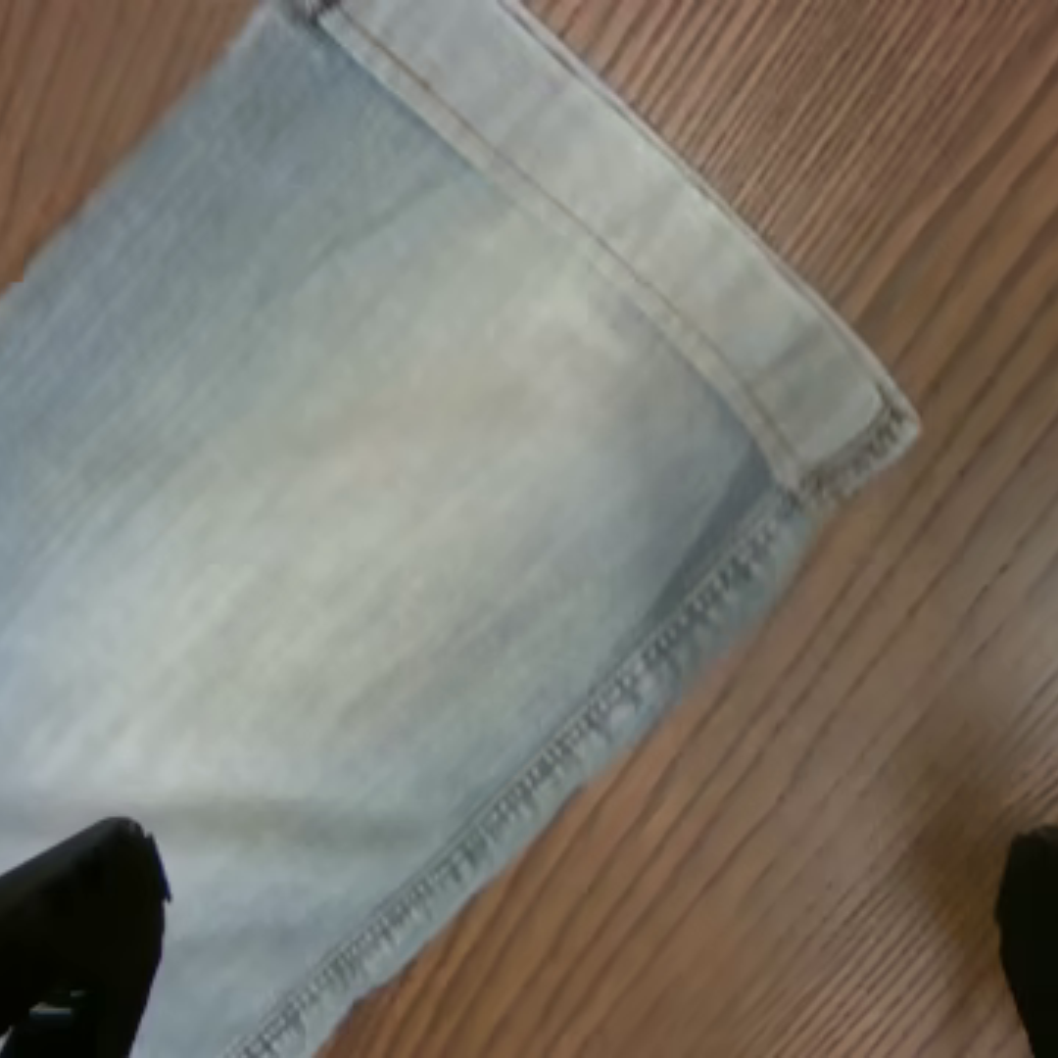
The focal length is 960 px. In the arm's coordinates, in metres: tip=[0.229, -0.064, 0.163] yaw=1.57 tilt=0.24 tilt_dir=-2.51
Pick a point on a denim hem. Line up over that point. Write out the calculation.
Denim hem: at (742, 583)
Going straight down, the gripper lands at: (675, 508)
Gap right in the image: about 0.019 m
Gap up in the image: about -0.020 m
Image right, in the arm's axes = (cos(yaw), sin(yaw)) = (cos(1.57), sin(1.57)) = (0.001, 1.000)
Image up, in the arm's axes = (-sin(yaw), cos(yaw)) = (-1.000, 0.001)
Move = gap right * image right + gap up * image up = 0.019 * (0.001, 1.000) + (-0.020) * (-1.000, 0.001) = (0.020, 0.019) m
Target = tip + move = (0.229, -0.064) + (0.020, 0.019) = (0.249, -0.045) m
Distance to move = sqrt(0.020^2 + 0.019^2) = 0.028 m
Lined up before the move (within 0.02 m)? 0.028 >= 0.02, so no
